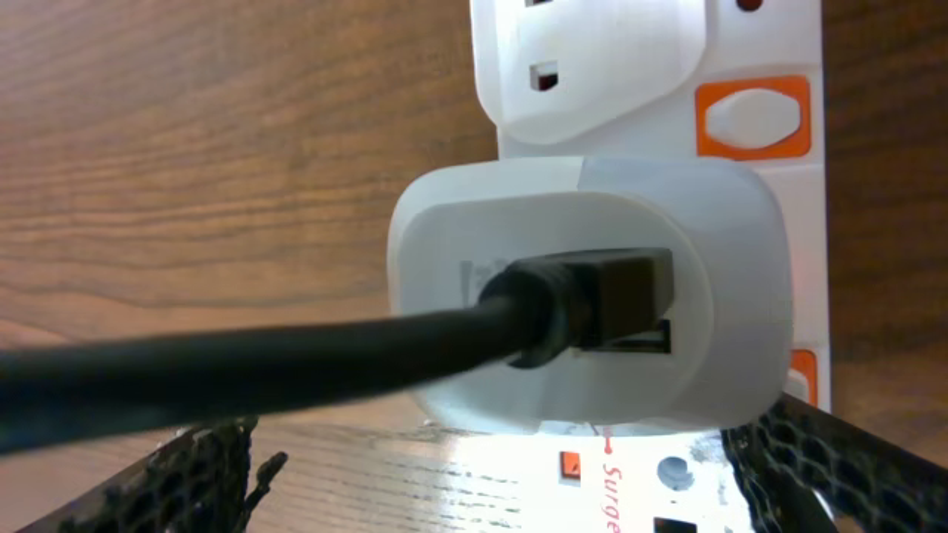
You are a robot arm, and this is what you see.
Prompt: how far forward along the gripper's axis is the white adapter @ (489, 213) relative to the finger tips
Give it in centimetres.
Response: 0.6

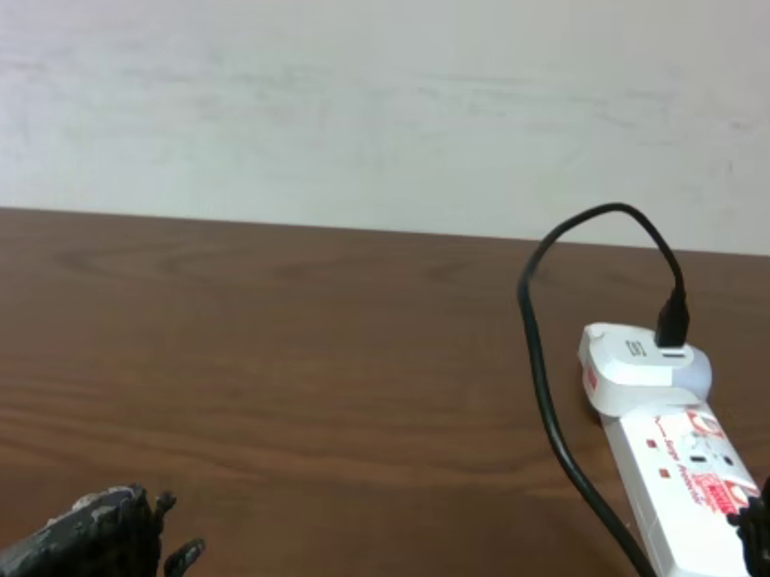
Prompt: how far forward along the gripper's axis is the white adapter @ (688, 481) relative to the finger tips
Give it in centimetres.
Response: 17.6

